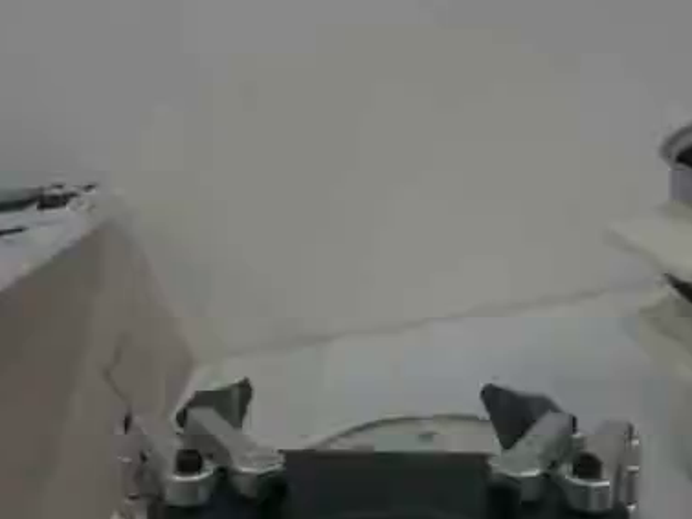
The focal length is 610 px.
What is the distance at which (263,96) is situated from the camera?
0.648 m

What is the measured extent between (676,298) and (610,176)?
0.318m

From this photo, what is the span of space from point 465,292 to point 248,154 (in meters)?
0.291

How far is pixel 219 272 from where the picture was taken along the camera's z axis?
716 millimetres

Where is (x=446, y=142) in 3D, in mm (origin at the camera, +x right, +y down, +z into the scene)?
(108, -126, 649)

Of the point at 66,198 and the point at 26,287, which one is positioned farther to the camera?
the point at 26,287

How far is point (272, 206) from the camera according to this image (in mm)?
686

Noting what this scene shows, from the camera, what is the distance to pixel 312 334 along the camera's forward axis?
2.398ft

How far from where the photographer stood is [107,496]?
2.675 ft

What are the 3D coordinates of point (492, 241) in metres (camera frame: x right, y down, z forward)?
(0.164, -0.021, 0.679)

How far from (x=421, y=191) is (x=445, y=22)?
177 millimetres

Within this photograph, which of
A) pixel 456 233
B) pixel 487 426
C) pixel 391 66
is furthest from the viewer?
pixel 456 233

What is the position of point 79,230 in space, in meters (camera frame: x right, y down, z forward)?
(-0.274, -0.030, 0.619)

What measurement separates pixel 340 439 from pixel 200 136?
358mm

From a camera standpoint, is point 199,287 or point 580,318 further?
point 199,287

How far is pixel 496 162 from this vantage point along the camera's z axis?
0.652 meters

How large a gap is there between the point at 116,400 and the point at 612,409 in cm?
58.1

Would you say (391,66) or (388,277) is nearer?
(391,66)

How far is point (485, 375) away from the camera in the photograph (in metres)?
0.584

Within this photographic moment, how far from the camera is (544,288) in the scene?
69.0 cm

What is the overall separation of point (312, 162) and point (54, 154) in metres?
0.298

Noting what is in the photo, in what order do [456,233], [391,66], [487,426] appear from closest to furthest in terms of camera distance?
[487,426] → [391,66] → [456,233]

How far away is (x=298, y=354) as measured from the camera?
2.320 feet
